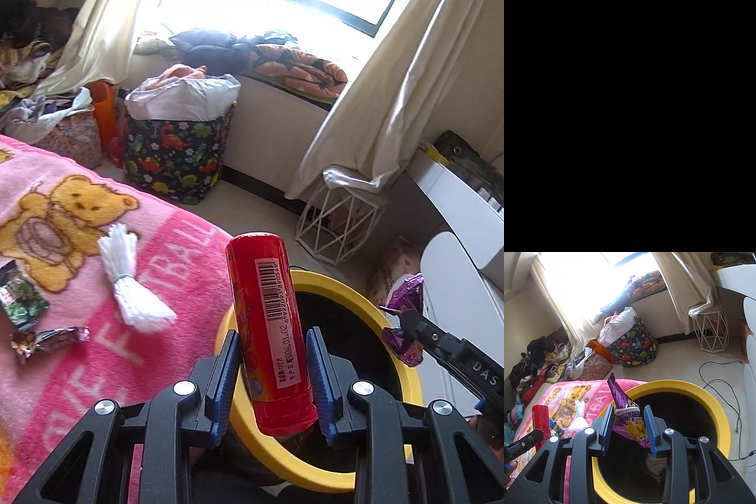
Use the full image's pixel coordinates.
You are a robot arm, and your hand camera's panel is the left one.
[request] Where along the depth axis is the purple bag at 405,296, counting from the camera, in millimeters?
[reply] 212 mm
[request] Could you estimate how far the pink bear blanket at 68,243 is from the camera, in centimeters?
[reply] 26.0 cm
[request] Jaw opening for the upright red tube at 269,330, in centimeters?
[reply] 2.6 cm
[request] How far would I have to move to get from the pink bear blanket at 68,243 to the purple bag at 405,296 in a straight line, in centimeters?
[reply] 37.9 cm
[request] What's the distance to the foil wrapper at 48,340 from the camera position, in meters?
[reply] 0.167 m
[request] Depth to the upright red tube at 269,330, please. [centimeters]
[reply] 10.8 cm
